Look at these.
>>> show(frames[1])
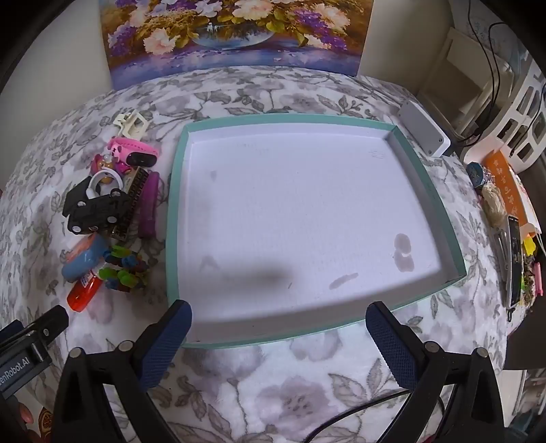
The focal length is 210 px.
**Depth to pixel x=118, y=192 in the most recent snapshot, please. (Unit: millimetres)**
161

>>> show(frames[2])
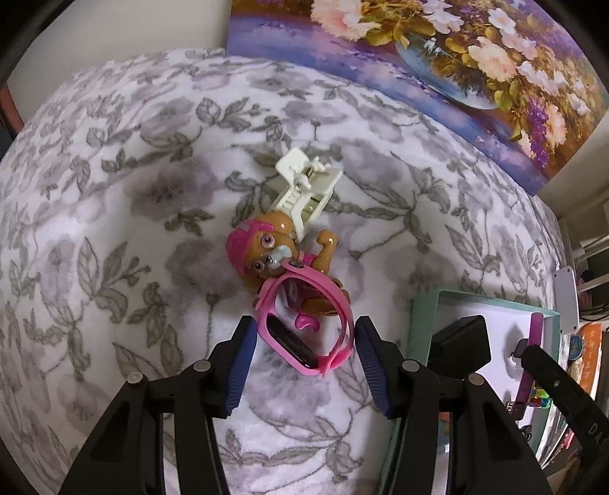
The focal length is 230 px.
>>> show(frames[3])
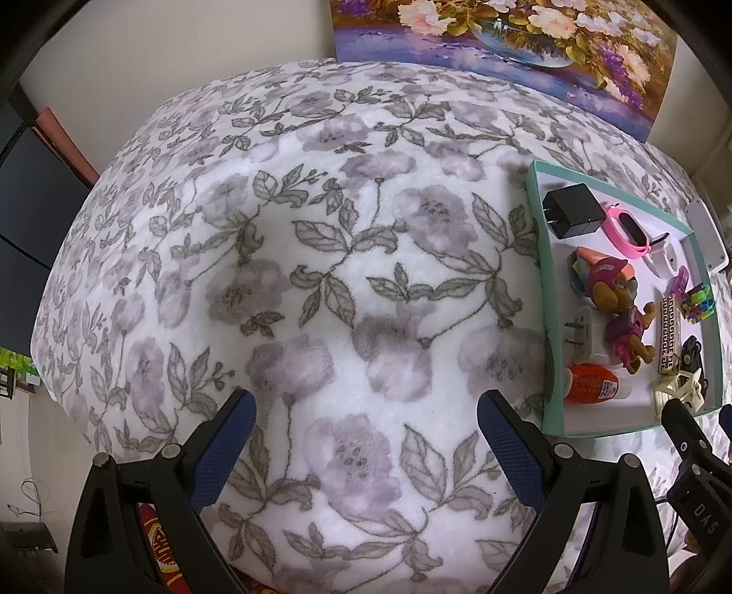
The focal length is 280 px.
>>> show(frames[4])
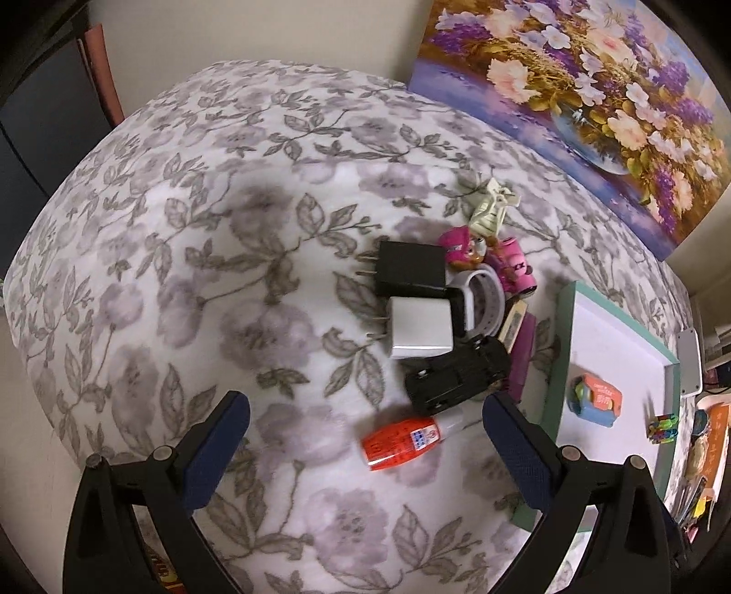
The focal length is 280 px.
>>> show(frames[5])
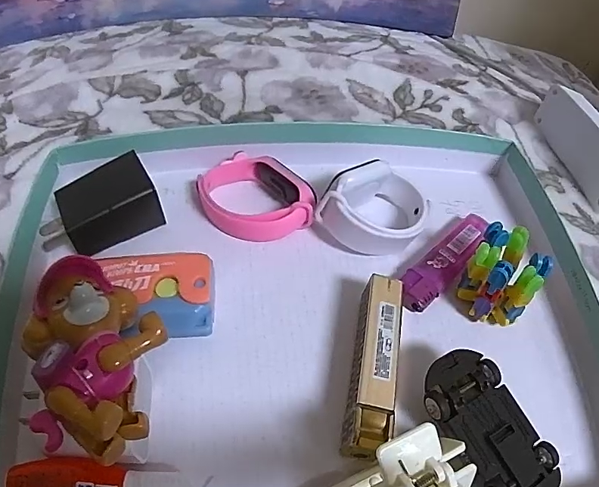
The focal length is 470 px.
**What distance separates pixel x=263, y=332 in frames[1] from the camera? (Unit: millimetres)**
162

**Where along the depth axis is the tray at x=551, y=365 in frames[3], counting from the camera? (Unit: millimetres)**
157

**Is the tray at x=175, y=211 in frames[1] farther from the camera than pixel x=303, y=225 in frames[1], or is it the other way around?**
pixel x=303, y=225 in frames[1]

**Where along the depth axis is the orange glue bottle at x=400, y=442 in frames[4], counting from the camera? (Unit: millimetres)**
166

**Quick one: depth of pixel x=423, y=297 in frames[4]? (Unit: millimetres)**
204

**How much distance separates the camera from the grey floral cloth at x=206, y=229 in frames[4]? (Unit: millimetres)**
227

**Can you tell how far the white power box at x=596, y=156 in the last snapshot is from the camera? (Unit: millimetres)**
304

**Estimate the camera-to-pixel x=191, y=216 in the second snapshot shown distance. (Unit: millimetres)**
156

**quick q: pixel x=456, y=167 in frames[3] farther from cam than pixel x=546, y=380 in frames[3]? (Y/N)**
Y.

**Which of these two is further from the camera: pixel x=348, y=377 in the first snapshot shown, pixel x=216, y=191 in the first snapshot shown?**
pixel x=216, y=191 in the first snapshot shown

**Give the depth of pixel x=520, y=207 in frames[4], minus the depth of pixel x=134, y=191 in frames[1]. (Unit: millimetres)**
95

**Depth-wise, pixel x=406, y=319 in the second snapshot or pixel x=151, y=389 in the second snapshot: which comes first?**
pixel x=151, y=389 in the second snapshot

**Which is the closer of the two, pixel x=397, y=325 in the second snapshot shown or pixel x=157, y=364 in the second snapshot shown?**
pixel x=157, y=364 in the second snapshot shown

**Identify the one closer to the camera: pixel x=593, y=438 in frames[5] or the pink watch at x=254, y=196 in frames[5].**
pixel x=593, y=438 in frames[5]

